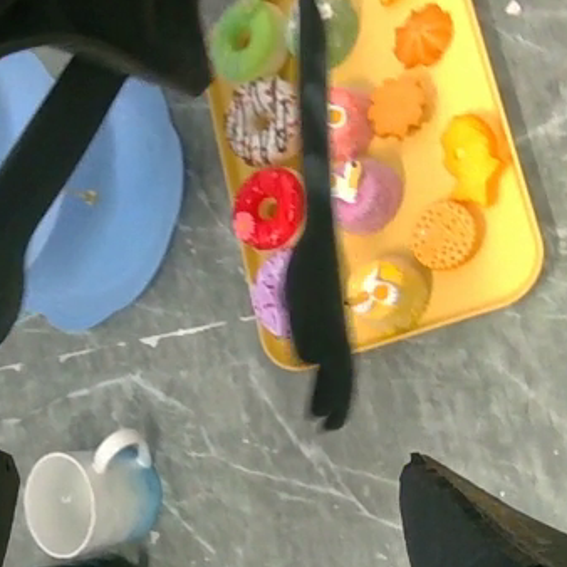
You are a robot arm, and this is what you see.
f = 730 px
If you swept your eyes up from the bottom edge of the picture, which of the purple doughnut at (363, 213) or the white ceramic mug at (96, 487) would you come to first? the white ceramic mug
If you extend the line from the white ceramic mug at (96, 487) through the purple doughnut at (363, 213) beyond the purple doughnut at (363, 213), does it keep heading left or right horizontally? right
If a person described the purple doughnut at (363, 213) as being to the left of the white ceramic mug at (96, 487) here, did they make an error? yes
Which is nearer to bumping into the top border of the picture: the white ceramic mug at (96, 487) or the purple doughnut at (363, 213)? the purple doughnut
